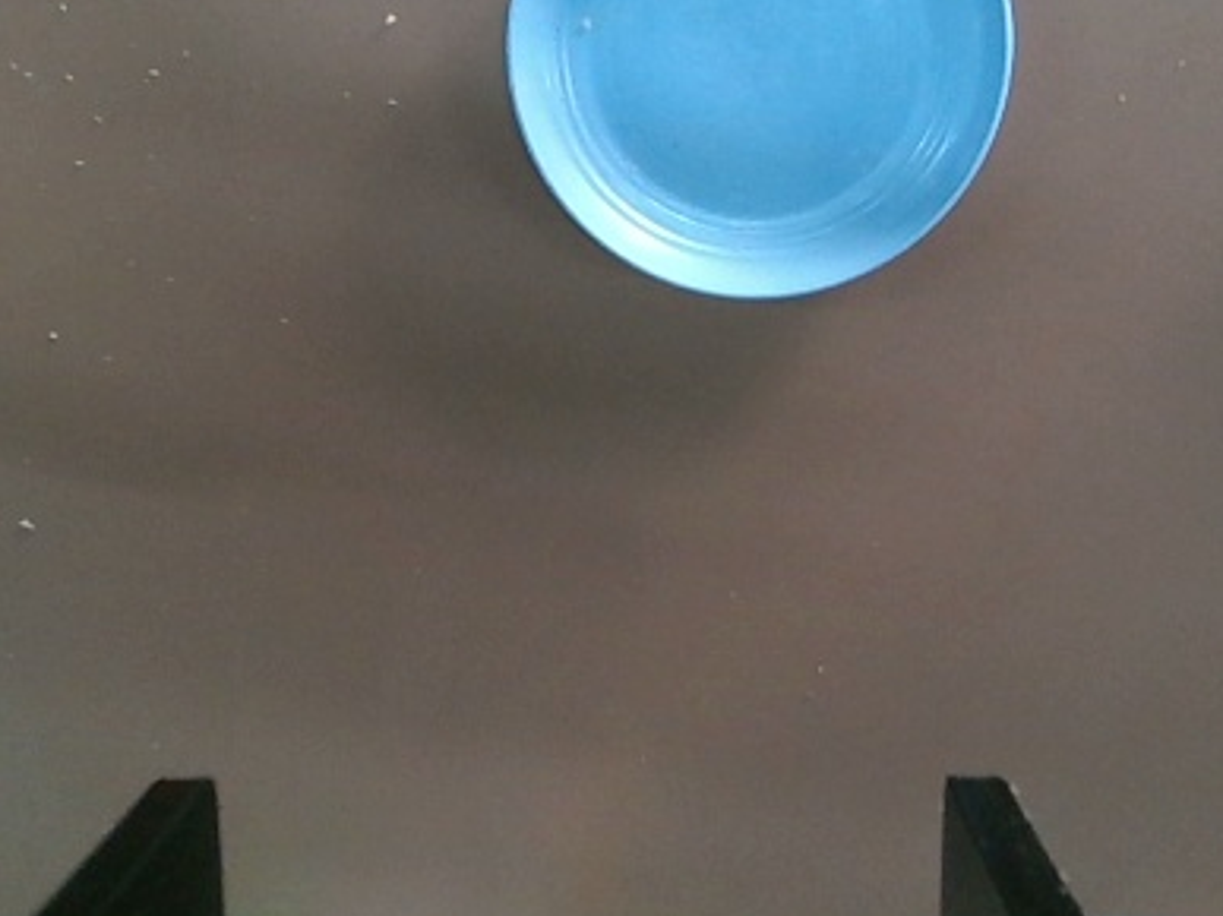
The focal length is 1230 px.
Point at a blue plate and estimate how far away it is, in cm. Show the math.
Pixel: (763, 11)
Edge pixels: (510, 42), (1012, 42)
Size in pixels = 1012 − 510 = 502 px
True size ≈ 19.7 cm
Depth = focal length × true size ÷ size in pixels = 1230 × 19.7 ÷ 502 = 48.3 cm
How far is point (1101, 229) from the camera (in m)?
0.530
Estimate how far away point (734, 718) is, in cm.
62.0
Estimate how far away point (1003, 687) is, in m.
0.612
